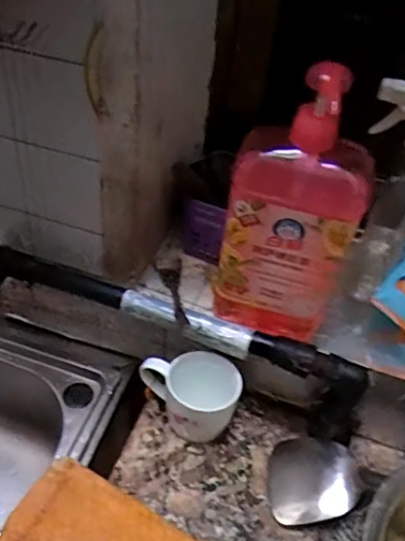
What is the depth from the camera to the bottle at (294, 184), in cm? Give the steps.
Edge pixels: (341, 64), (254, 330)
Actual span parallel to the image plane: about 26.3 cm
Span in the image = sqrt((341 - 254)^2 + (330 - 64)^2) = 280 px
Focal length: about 530 px
Distance from the camera = focal length * actual span / span in the image = 530 * 26.3 / 280 = 49.8 cm
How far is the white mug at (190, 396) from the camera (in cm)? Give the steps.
Edge pixels: (141, 378), (242, 378)
Actual span parallel to the image plane: about 11.5 cm
Span in the image = 242 - 141 = 101 px
Distance from the camera = focal length * actual span / span in the image = 530 * 11.5 / 101 = 60.3 cm
